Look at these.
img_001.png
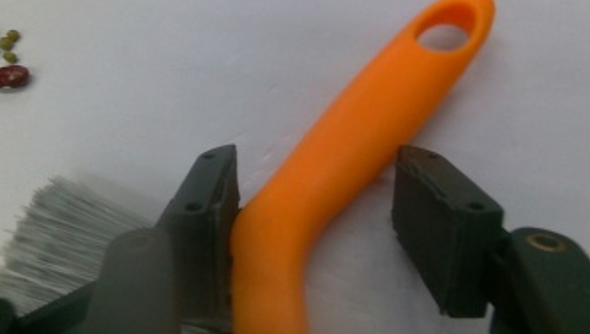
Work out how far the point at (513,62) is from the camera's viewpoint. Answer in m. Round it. 0.13 meters
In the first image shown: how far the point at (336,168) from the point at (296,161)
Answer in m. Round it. 0.01 meters
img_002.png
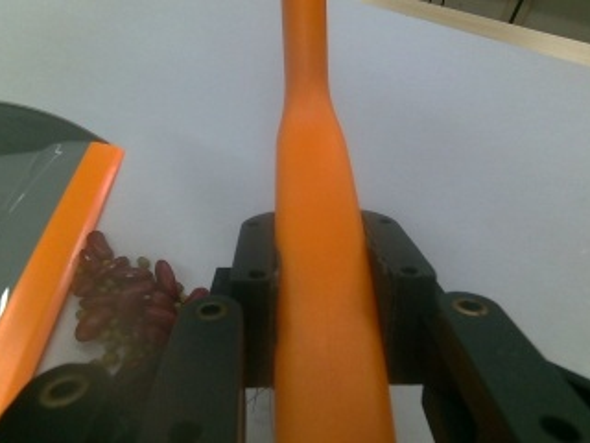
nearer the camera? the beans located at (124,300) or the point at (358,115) the beans located at (124,300)
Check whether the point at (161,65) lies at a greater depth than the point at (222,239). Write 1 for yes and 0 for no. 1
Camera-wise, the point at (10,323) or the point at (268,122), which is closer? the point at (10,323)
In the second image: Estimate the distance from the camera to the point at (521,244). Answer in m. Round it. 0.19 meters
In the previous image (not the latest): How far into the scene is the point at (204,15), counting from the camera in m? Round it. 0.15 meters
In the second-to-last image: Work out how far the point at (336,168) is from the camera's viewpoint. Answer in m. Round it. 0.09 meters
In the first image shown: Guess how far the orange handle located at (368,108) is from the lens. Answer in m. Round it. 0.09 meters
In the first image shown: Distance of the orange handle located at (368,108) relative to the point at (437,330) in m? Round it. 0.06 meters
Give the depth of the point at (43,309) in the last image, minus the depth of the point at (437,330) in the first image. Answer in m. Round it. 0.05 meters
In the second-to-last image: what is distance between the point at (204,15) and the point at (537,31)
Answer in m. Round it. 0.12 meters
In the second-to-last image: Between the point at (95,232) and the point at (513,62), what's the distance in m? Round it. 0.15 meters
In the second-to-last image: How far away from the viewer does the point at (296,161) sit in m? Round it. 0.09 meters
